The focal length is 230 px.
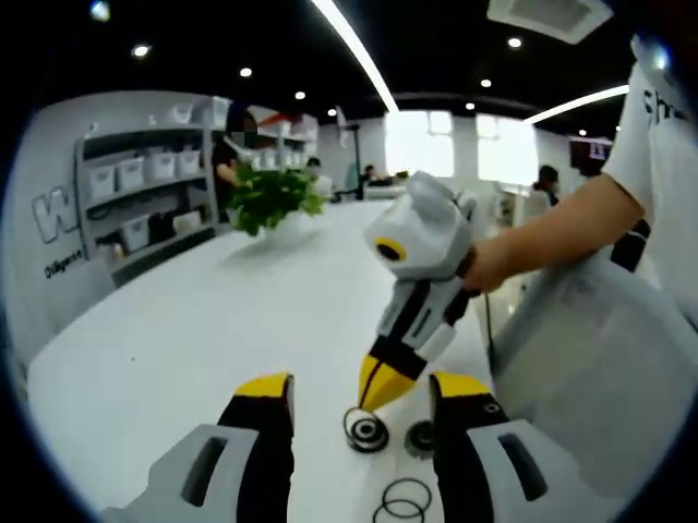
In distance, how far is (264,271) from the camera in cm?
62.2

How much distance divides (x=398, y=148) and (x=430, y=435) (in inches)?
207.69

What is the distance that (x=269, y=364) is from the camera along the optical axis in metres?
0.301

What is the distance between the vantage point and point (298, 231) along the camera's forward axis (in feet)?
2.713

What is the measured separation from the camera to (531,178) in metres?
3.744

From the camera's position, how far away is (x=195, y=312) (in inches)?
16.92

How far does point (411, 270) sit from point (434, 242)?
0.041m

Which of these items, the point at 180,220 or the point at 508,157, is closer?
the point at 180,220

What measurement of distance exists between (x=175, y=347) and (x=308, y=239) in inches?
25.81

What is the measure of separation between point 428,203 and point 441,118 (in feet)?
17.550

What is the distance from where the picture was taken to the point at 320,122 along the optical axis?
4583 millimetres

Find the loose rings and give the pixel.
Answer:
(404,503)

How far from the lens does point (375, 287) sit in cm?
50.2

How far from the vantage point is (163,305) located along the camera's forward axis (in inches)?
17.87

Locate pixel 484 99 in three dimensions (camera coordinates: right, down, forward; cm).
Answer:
(250.4, -328.3, 309.9)

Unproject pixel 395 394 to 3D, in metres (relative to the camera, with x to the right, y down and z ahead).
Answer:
(0.032, 0.102, 0.165)

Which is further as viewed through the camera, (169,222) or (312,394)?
(169,222)

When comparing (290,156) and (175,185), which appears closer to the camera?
(175,185)
